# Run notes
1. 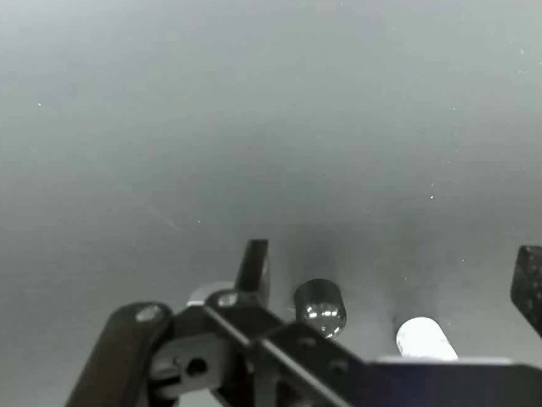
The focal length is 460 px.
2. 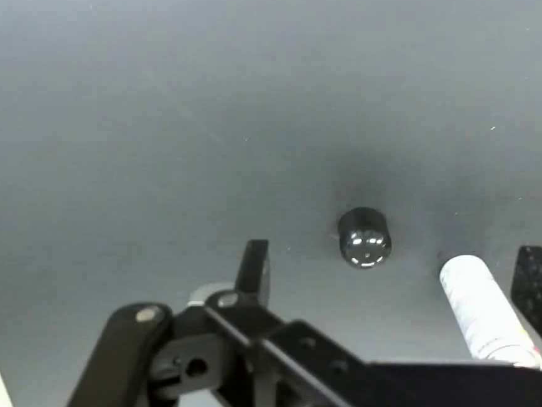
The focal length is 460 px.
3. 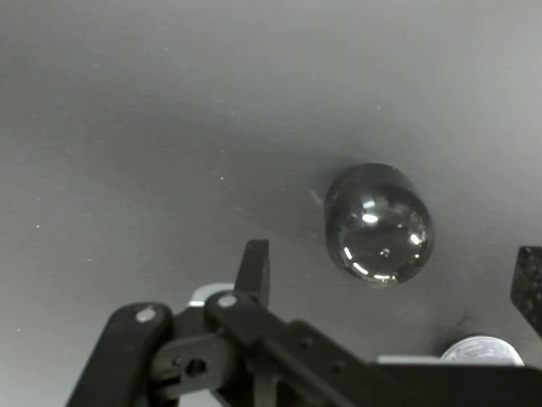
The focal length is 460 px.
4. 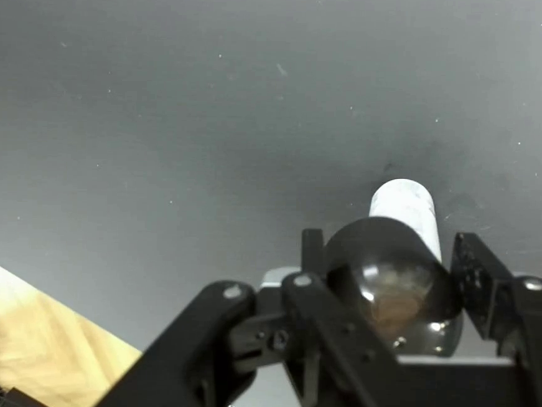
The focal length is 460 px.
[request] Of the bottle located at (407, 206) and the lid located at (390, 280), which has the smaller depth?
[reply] lid
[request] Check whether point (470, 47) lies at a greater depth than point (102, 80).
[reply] No
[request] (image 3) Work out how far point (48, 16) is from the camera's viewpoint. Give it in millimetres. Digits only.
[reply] 232
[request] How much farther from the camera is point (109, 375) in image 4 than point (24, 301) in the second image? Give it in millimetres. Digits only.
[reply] 1152
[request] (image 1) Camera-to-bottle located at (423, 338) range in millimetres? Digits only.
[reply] 472
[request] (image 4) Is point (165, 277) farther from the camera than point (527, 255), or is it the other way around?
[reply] point (165, 277)
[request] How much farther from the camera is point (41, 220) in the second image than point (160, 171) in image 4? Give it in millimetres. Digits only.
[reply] 75
